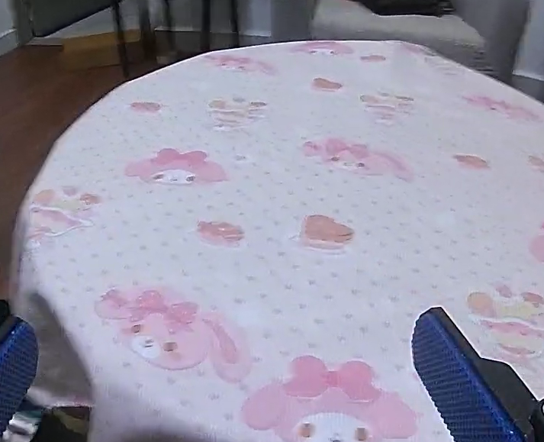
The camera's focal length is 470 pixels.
**Depth to the spot at pixel (168, 241), please. [centimetres]**
27.2

**How far off is the spot at pixel (386, 277) from whoever took this picture? [centimetres]**
25.2

**I need the actual distance from the spot at pixel (371, 56) to the spot at pixel (168, 241), not the on-screen one. [centimetres]**
34.4

**I'd like to know the distance between the spot at pixel (343, 318) and the spot at pixel (198, 314). [centimetres]**
7.2

**the spot at pixel (198, 314) vs the spot at pixel (357, 404), which is further away**
spot at pixel (198, 314)

**How much more distant than the spot at pixel (343, 318) is the spot at pixel (82, 135)? [centimetres]**
13.4

